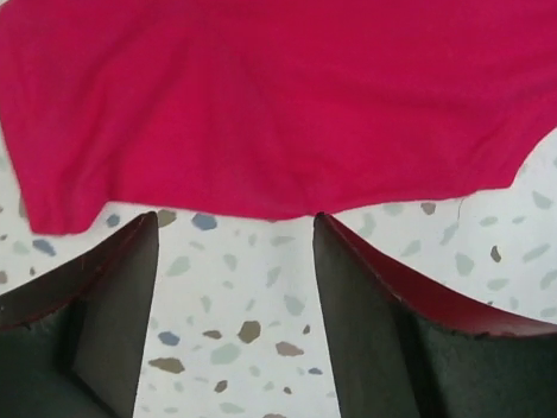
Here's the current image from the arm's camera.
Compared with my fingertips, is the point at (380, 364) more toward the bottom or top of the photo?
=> bottom
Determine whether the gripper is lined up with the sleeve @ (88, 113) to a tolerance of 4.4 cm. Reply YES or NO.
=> NO
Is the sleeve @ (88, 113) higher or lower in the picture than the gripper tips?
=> higher
